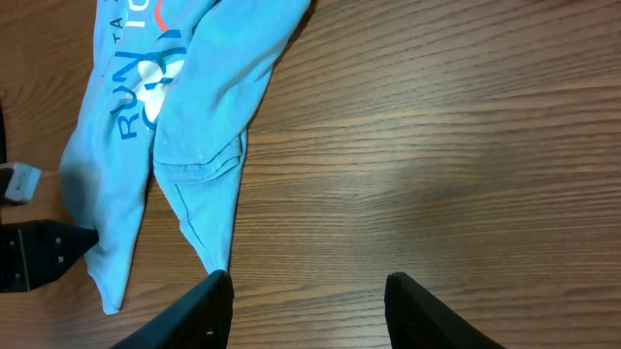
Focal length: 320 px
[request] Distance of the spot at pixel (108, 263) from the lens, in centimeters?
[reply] About 39.3 cm.
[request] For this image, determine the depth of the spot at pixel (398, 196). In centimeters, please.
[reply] The depth is 29.4 cm.
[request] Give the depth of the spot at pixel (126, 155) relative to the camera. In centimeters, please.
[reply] I'd estimate 35.6 cm.
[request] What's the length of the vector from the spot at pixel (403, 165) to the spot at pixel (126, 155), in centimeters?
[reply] About 30.2 cm.
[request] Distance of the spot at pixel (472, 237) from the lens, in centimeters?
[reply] 27.7 cm.
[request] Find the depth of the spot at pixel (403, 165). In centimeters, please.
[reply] Estimated at 29.1 cm.
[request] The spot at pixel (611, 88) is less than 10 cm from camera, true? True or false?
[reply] False
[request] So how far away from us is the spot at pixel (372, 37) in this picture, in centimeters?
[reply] Around 29.1 cm.
